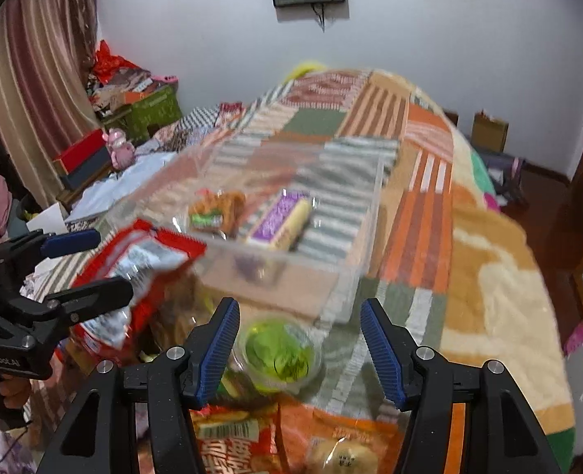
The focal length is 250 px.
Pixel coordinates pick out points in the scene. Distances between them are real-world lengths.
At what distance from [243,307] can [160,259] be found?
0.086 meters

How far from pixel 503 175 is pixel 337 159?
4.174ft

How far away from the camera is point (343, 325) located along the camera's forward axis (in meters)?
0.187

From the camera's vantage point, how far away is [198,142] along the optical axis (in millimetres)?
505

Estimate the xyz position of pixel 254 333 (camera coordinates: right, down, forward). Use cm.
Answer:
(-2.3, 5.9, 14.8)

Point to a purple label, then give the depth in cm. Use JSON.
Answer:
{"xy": [279, 219], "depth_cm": 25.2}

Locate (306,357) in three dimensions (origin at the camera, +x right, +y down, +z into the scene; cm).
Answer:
(0.9, 7.4, 14.5)

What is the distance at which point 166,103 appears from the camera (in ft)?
4.817

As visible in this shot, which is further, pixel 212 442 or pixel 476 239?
pixel 476 239

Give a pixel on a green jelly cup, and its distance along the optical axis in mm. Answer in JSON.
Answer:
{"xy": [281, 354], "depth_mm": 140}

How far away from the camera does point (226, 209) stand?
0.276 metres

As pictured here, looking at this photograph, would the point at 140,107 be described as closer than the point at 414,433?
No

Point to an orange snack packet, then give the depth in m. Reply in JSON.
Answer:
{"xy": [219, 210], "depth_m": 0.275}

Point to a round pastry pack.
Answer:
(343, 461)

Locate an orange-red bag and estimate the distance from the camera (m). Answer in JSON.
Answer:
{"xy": [240, 454], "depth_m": 0.092}

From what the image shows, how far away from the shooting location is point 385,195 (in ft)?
1.004

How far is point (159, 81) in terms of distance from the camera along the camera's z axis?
1433 millimetres

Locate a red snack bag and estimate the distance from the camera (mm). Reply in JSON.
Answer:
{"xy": [141, 269], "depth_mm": 141}

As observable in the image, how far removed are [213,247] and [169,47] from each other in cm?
194.4

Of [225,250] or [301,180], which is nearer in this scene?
[225,250]

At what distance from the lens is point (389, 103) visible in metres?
0.487

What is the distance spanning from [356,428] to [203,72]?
6.326ft

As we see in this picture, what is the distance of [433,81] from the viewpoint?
1.127 metres
